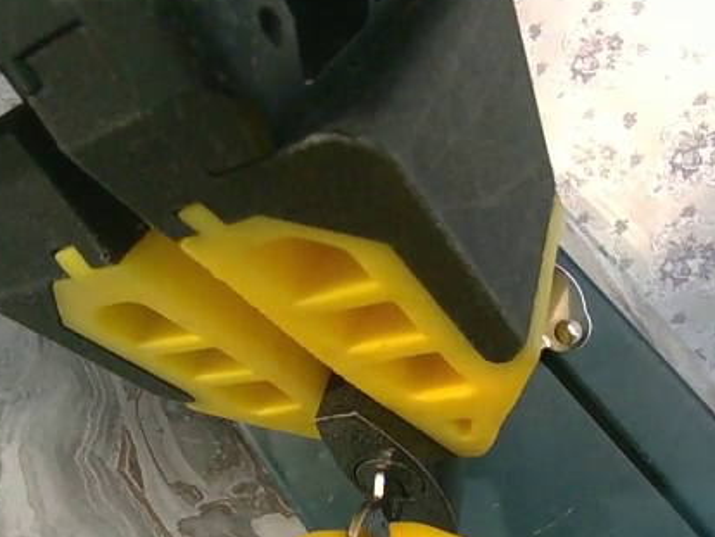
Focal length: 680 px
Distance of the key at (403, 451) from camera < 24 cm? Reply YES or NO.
YES.
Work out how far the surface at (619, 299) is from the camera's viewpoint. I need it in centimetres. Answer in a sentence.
Along the camera's viewing axis, the surface at (619, 299) is 50.3 cm out.
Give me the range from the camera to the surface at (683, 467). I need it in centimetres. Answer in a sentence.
The distance between the lens and the surface at (683, 467) is 12.6 cm.
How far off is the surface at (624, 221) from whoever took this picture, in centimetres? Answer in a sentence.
The z-distance from the camera to the surface at (624, 221) is 56.8 cm.
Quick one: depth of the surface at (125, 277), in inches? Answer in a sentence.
The camera is separated from the surface at (125, 277) by 2.9 in.
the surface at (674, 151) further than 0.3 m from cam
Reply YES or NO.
YES.
